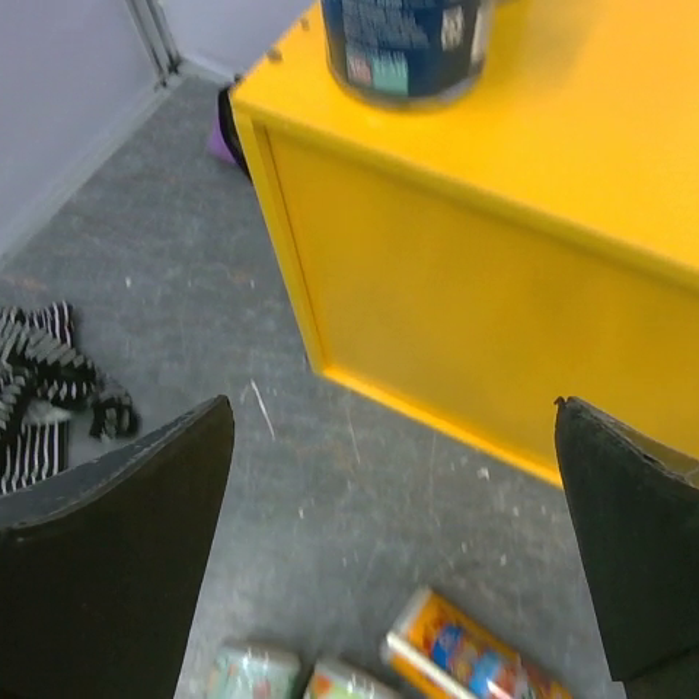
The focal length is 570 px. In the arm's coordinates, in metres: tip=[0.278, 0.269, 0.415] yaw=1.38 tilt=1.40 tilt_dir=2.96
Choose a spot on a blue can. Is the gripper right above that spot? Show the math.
Blue can: pixel (396, 51)
Going straight down, the gripper lands at: (399, 591)
Error right in the picture ≈ 0.000 m
Error up in the picture ≈ 0.182 m
Picture right, in the arm's axes = (cos(yaw), sin(yaw)) = (cos(1.38), sin(1.38)) = (0.190, 0.982)
Picture up, in the arm's axes = (-sin(yaw), cos(yaw)) = (-0.982, 0.190)
Move = error right * picture right + error up * picture up = 0.000 * (0.190, 0.982) + 0.182 * (-0.982, 0.190) = (-0.179, 0.035) m
Target = tip + move = (0.278, 0.269) + (-0.179, 0.035) = (0.099, 0.304) m
Distance to move = sqrt((-0.179)^2 + 0.035^2) = 0.182 m
Lined up (within 0.02 m)? 0.182 >= 0.02, so no
